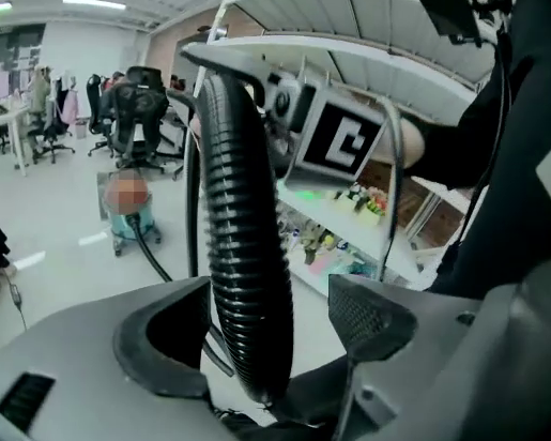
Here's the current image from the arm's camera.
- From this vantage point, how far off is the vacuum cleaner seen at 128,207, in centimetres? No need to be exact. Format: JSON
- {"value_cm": 75}
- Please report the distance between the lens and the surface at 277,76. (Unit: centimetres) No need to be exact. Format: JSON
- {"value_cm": 11}
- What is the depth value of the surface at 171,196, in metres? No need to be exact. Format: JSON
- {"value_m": 1.47}
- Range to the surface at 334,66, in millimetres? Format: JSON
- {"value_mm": 712}
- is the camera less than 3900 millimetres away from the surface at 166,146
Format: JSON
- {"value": true}
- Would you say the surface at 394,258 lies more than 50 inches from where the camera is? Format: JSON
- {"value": false}
